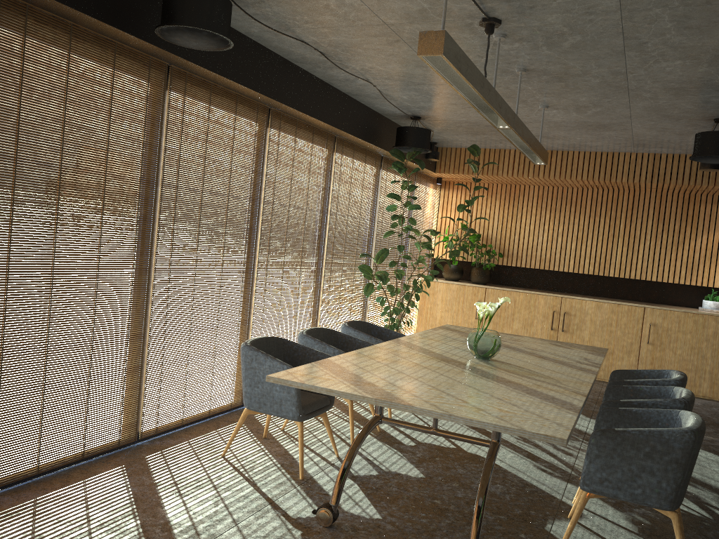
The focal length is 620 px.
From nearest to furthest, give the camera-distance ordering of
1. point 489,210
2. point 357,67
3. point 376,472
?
point 376,472 < point 357,67 < point 489,210

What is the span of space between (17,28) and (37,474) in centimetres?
288

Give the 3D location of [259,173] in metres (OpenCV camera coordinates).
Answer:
(-1.00, -0.95, 6.20)

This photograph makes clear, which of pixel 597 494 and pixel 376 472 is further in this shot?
pixel 376 472

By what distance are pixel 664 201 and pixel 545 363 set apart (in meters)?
5.91

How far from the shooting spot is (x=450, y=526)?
13.6 ft

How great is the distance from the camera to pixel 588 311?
9855 millimetres

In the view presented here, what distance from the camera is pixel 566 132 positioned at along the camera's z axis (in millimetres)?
8166

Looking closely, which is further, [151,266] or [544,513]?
[151,266]

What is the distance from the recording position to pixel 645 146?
8538mm

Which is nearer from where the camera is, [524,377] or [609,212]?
[524,377]

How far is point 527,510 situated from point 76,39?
4537 millimetres

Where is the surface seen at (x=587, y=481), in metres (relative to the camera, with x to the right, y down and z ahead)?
(1.40, 1.31, 3.84)

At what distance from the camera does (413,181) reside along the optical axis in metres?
10.2

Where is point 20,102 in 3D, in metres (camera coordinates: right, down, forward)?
(-2.08, -1.02, 3.82)

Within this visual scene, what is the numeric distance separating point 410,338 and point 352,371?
6.08 feet

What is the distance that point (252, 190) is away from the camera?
6.13m

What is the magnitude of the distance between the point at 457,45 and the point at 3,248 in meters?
3.00

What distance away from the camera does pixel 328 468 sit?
4954mm

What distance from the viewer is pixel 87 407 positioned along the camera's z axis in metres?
4.55

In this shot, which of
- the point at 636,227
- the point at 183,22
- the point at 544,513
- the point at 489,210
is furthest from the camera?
the point at 489,210

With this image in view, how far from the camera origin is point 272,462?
195 inches

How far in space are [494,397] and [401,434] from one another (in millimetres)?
2283
